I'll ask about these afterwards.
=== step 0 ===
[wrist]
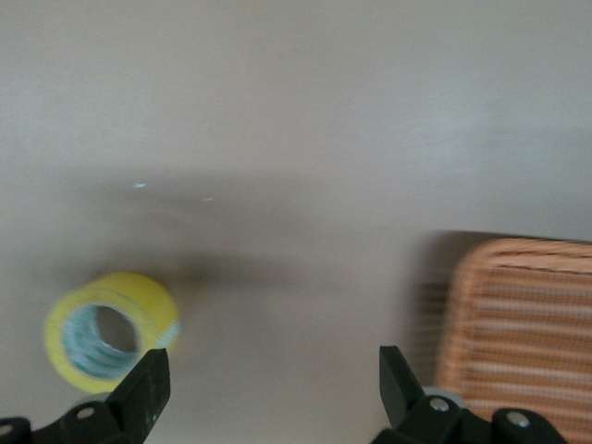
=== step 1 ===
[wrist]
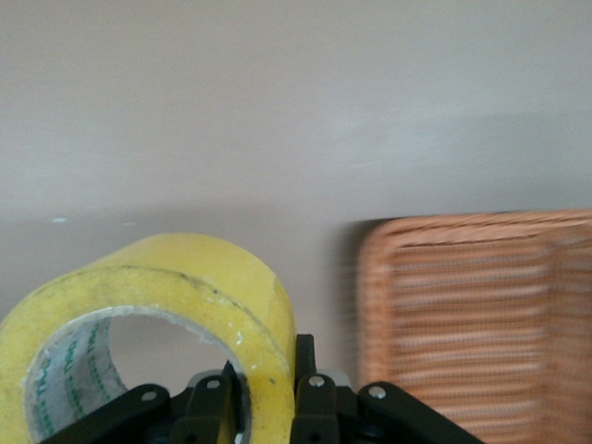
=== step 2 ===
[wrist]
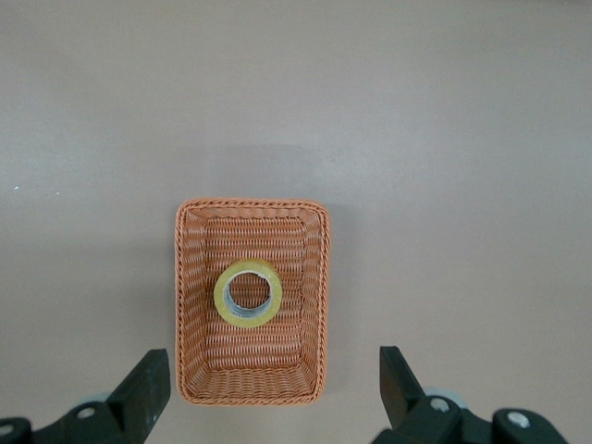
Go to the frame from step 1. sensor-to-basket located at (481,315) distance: 373 millimeters
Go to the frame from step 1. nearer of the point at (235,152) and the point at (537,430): the point at (235,152)
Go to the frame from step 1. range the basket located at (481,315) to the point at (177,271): 360 millimeters
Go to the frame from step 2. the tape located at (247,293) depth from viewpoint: 627 millimeters
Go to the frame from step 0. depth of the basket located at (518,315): 328 millimeters
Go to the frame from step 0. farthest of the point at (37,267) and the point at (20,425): the point at (37,267)
